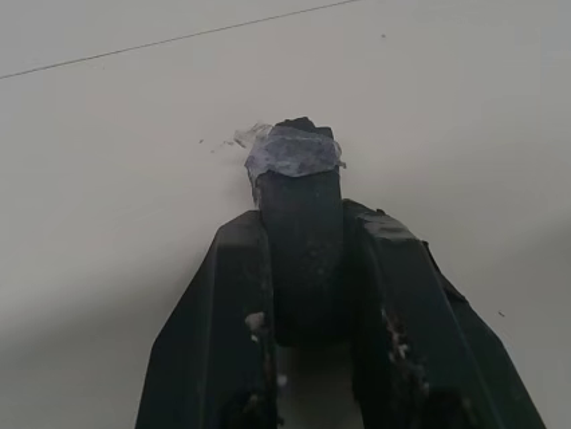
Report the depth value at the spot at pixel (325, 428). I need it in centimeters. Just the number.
8.8
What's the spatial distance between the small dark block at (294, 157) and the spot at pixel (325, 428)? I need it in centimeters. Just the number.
4.5
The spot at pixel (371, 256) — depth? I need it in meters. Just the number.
0.078
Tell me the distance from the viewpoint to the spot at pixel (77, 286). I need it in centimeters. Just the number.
9.7
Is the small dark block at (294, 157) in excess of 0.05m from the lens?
Yes.
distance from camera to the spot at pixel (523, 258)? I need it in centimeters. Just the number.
10.9
